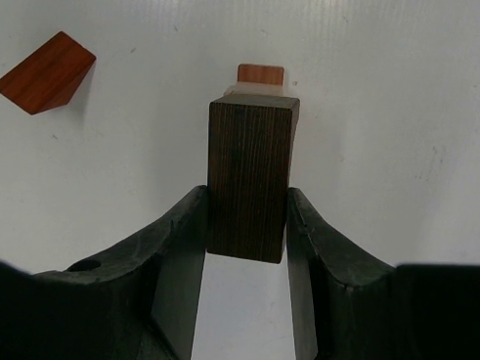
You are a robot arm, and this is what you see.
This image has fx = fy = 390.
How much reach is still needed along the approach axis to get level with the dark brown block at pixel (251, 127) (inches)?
about 0.4 inches
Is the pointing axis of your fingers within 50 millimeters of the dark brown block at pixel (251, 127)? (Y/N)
Y
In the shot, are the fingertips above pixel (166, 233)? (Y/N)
Y
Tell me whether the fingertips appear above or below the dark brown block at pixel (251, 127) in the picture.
below
